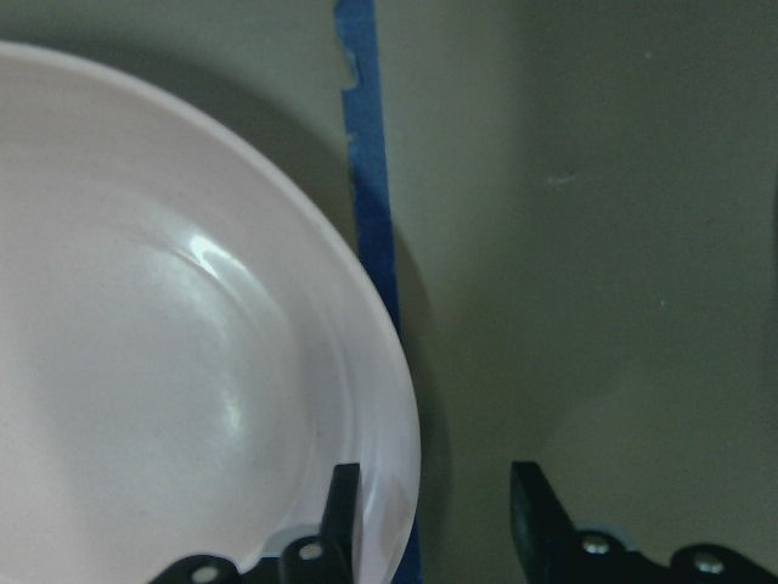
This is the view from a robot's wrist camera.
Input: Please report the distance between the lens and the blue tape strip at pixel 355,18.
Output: 13.8 centimetres
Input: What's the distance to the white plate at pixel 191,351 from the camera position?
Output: 16.4 centimetres
